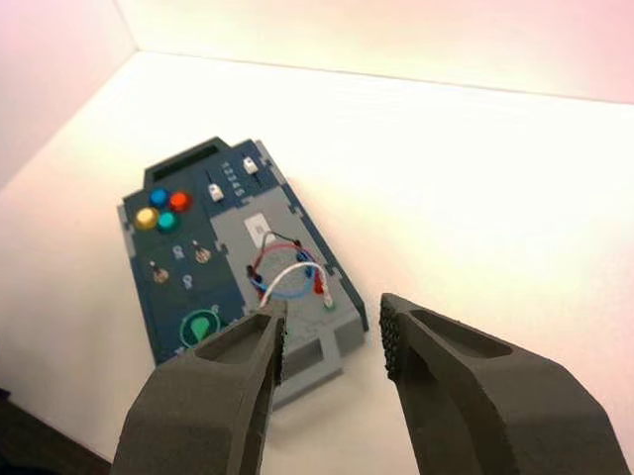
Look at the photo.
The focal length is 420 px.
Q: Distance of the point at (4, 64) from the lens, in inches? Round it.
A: 29
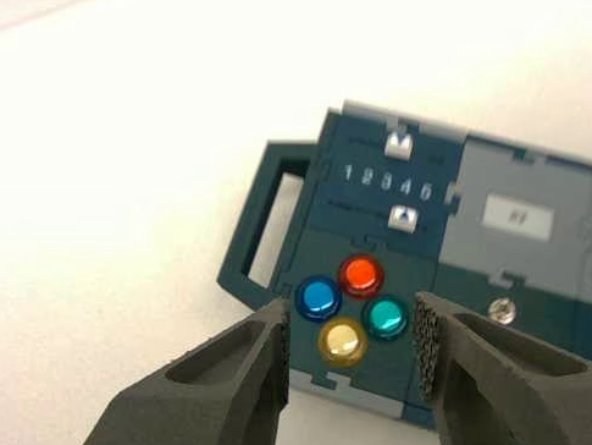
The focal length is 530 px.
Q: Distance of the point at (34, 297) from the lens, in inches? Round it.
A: 19
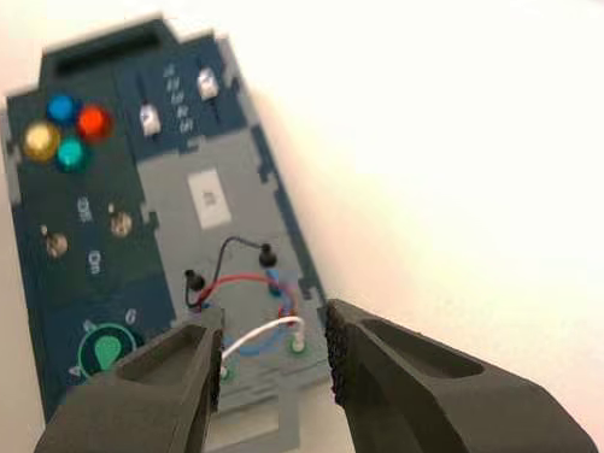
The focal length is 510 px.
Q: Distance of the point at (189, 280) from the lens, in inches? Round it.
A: 15
